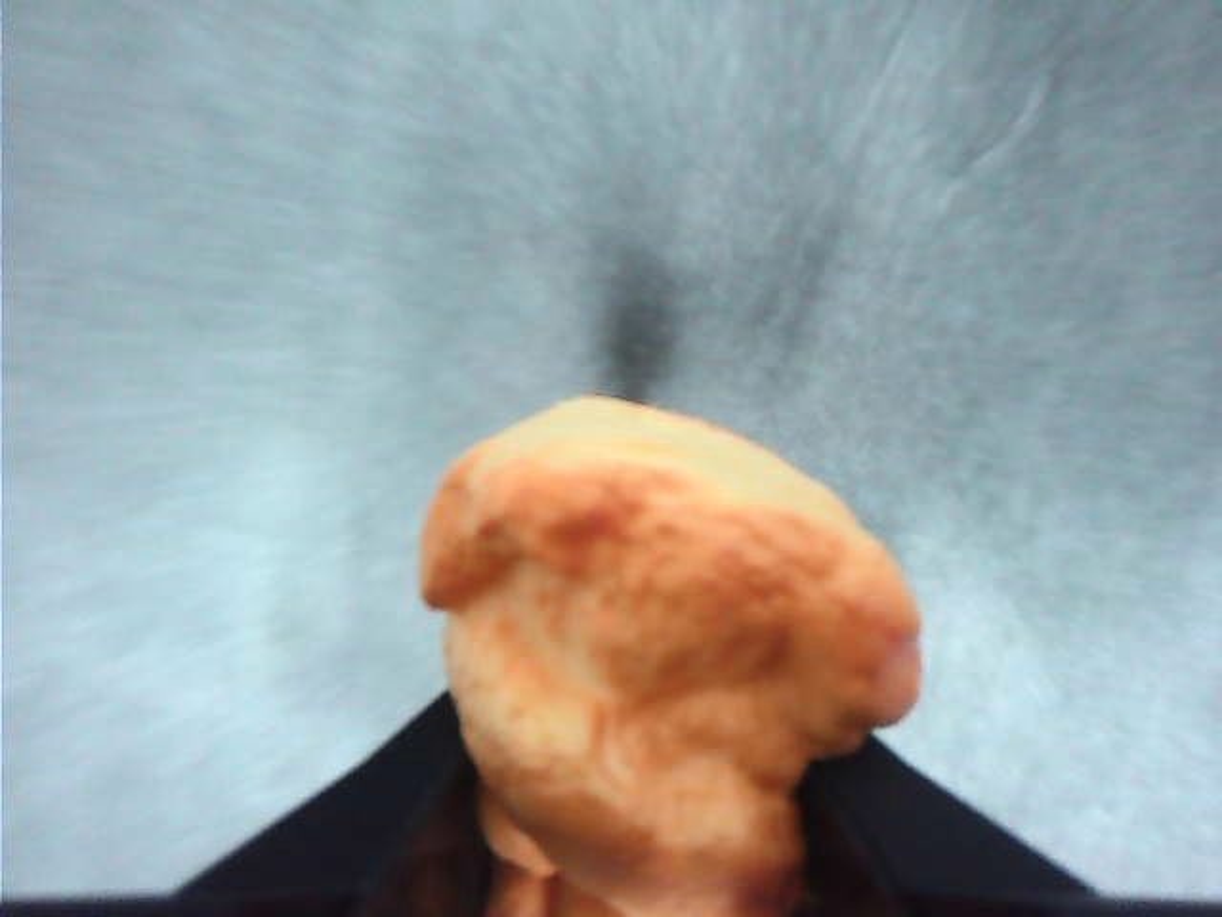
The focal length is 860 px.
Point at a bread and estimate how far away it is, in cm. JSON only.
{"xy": [657, 640], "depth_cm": 7.7}
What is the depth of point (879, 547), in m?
0.09
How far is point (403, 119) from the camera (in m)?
0.15
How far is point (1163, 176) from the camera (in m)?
0.14
